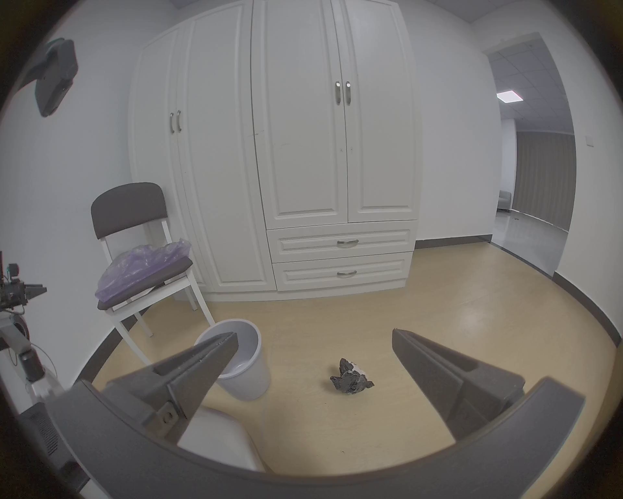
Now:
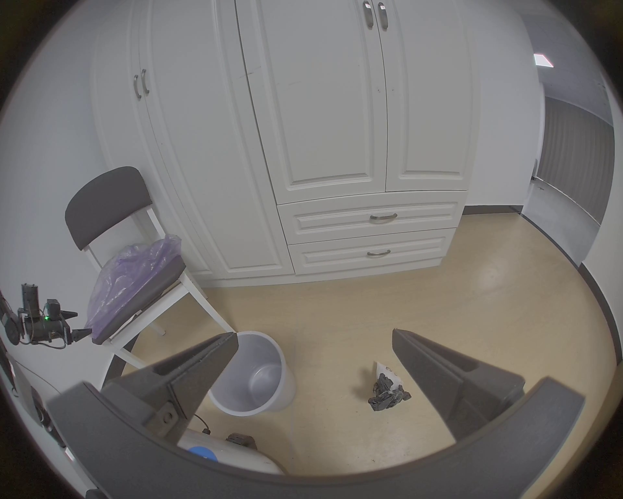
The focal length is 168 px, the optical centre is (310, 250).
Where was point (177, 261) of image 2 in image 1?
[186, 259]
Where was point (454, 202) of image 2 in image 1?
[406, 229]
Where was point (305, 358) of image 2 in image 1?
[280, 357]
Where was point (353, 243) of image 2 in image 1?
[325, 264]
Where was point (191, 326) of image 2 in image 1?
[179, 330]
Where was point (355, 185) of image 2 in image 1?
[324, 218]
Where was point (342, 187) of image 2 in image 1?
[315, 218]
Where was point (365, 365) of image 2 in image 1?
[333, 363]
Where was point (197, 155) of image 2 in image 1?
[211, 186]
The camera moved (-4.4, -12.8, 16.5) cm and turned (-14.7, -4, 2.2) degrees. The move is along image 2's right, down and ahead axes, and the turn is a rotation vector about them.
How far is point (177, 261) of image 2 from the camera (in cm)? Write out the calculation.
Match in image 1: (186, 259)
Lens distortion: too large to triangulate
Depth: about 41.8 cm
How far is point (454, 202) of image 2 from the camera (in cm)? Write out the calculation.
Match in image 1: (406, 229)
Lens distortion: too large to triangulate
Depth: about 55.9 cm
